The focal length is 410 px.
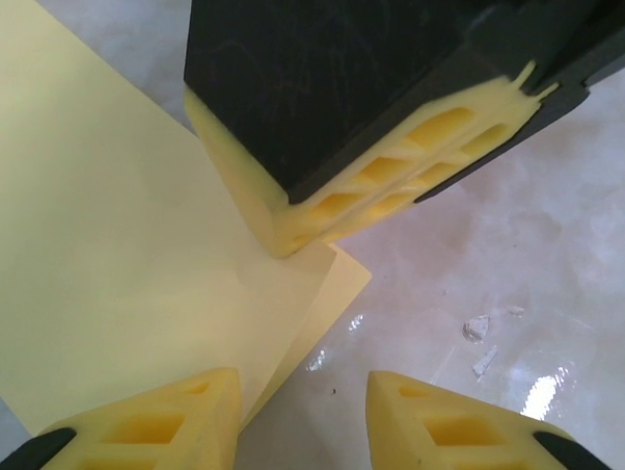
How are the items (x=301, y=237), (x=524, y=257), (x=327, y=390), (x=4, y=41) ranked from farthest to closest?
(x=4, y=41) > (x=524, y=257) > (x=327, y=390) > (x=301, y=237)

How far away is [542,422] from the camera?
6.8 centimetres

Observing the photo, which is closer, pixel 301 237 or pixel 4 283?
pixel 301 237

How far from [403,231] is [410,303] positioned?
2.5cm

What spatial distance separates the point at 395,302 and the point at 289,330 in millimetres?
34

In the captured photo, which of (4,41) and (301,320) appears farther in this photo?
(4,41)

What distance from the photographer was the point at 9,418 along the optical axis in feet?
0.361

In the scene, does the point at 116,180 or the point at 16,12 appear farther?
the point at 16,12

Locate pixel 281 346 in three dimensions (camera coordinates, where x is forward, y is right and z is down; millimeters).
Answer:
(122, -9, 33)

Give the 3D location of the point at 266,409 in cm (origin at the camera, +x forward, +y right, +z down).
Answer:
(11.5, -1.3, 5.0)

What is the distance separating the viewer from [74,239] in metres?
0.131

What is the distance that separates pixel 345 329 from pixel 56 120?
0.129m

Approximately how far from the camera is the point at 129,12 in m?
0.171

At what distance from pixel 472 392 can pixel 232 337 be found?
73 millimetres

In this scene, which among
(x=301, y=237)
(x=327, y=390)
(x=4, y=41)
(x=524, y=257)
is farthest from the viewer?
(x=4, y=41)

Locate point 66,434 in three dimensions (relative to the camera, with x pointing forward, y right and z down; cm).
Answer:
(6.1, -3.8, 3.1)

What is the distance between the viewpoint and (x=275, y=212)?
0.074 m

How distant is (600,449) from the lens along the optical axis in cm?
11.6

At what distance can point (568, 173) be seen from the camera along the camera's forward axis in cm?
15.2

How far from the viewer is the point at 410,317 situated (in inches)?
5.04

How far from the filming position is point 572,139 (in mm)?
159

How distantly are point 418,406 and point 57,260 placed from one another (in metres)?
0.117

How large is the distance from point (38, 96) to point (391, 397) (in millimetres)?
164
